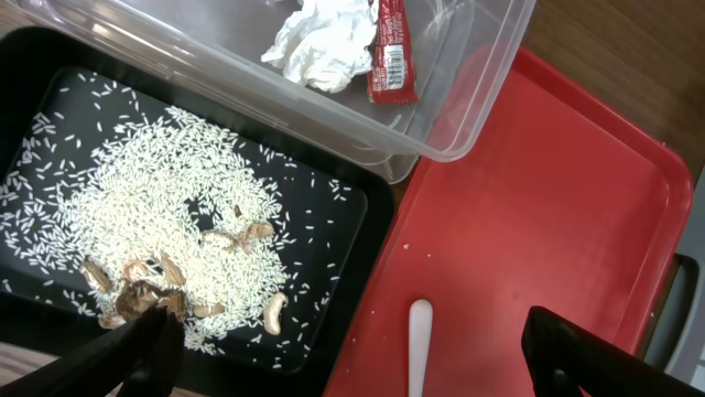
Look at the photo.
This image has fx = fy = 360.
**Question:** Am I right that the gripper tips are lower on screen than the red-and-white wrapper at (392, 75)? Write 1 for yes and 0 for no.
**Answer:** 1

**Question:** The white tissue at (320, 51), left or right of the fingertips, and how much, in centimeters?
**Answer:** Left by 2.4 cm

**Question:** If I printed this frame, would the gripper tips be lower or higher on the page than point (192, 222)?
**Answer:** Lower

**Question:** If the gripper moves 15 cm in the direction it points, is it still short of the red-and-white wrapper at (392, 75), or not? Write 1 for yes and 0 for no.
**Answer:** 1

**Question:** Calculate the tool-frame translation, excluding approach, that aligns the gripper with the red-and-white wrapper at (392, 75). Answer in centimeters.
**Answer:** Right by 3.1 cm, up by 3.6 cm

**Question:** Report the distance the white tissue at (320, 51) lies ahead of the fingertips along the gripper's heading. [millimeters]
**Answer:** 210 mm

